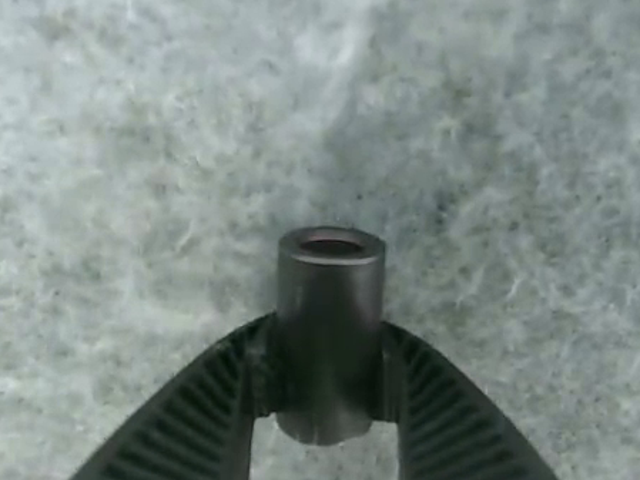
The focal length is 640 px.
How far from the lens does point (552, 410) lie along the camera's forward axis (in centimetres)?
13.0

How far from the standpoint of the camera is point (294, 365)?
112 millimetres

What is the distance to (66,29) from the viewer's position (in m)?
0.118

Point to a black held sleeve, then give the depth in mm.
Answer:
[329, 308], 107 mm

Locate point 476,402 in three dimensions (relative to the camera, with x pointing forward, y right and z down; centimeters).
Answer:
(9.8, 2.4, 2.5)

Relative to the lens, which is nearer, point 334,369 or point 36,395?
point 334,369

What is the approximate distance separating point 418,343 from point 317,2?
0.064 meters

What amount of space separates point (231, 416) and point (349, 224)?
43mm

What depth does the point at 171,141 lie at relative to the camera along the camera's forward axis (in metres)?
0.122

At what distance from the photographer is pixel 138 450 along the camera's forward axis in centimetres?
9.1

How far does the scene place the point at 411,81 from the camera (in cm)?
11.7

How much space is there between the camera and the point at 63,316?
130mm

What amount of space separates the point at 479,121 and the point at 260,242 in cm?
4.8

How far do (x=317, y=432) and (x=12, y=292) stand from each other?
65 mm

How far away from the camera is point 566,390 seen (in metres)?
0.129

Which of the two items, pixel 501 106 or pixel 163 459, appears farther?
pixel 501 106

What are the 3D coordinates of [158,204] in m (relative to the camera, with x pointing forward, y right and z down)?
(0.125, -0.030, -0.007)
